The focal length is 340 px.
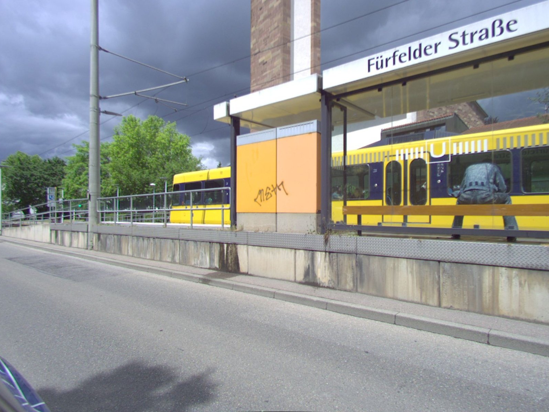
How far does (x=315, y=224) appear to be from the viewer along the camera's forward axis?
5.75 meters

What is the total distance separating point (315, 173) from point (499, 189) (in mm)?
2634

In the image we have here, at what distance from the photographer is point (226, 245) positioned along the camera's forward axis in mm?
7133

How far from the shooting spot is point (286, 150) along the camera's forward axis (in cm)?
619

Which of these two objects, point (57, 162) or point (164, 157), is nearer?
point (164, 157)

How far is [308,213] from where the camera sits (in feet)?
19.2

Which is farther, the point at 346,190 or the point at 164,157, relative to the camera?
the point at 164,157

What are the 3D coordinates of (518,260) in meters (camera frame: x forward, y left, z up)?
(3.84, -2.78, -0.61)

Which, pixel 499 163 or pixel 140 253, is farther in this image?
pixel 140 253

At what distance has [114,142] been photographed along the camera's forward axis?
136ft

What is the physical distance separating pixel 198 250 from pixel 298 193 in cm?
304

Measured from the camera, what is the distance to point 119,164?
121 ft

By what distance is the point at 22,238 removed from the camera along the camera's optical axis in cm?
1754

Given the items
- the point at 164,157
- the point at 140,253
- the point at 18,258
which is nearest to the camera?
the point at 140,253

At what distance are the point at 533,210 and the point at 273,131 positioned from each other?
13.7 ft

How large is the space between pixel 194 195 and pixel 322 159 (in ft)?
12.6

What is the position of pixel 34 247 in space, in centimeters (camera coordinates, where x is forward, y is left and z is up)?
(1420, 981, -164)

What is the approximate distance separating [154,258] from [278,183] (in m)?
4.56

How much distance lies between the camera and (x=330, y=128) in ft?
19.1

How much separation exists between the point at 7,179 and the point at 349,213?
240 feet

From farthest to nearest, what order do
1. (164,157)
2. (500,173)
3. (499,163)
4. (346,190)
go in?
(164,157)
(346,190)
(500,173)
(499,163)

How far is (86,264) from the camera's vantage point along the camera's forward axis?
9637 mm

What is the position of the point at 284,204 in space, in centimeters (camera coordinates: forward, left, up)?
(619, -20, 2)
